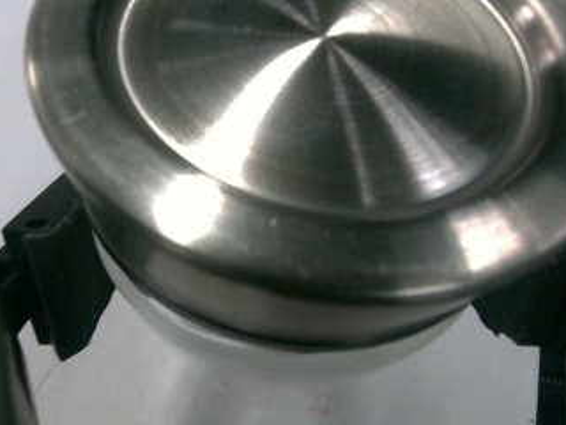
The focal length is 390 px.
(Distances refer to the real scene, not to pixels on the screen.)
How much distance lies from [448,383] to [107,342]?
0.157m

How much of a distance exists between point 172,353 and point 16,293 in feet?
0.373

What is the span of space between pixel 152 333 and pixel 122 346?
1.4cm

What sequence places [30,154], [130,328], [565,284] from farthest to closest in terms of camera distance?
1. [30,154]
2. [130,328]
3. [565,284]

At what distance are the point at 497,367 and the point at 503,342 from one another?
1.3 cm

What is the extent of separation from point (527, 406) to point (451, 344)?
39 mm

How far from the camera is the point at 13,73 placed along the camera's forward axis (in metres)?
0.245

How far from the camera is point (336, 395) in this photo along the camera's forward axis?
0.171 m

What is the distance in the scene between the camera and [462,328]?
193mm

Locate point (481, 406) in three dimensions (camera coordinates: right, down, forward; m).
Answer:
(0.088, 0.086, 0.176)

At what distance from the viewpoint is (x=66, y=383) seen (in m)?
0.159

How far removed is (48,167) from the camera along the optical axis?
0.694 feet

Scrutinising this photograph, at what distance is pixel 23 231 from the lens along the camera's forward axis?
6.8 cm

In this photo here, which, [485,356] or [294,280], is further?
[485,356]

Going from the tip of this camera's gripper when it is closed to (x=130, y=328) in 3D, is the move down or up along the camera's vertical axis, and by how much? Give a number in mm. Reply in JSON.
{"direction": "down", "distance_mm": 59}

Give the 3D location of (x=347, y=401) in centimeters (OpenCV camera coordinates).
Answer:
(2.8, 8.3, 17.0)

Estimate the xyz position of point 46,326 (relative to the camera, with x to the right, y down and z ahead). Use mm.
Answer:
(-47, 23, 73)

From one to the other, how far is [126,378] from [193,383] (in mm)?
30

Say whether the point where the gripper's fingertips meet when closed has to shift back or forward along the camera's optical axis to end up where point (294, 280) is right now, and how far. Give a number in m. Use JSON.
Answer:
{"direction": "back", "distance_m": 0.060}

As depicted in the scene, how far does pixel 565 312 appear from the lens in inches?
2.85

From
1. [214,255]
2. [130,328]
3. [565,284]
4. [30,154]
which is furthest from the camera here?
[30,154]

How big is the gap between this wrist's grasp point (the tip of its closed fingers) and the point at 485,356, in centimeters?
14.7

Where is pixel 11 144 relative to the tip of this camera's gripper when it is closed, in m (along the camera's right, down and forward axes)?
(-0.159, -0.036, 0.109)

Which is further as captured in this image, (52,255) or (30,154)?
(30,154)

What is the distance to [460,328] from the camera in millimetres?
193

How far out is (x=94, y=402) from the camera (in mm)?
156

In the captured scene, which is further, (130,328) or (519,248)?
(130,328)
